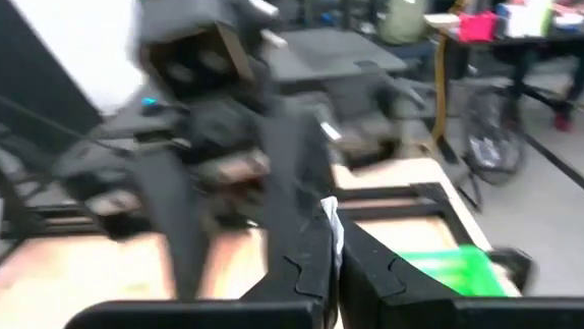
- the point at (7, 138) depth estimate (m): 0.514
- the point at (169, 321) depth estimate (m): 0.035
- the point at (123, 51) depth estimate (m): 3.072
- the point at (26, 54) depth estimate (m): 2.446
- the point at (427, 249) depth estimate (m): 0.479
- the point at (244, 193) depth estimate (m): 0.195
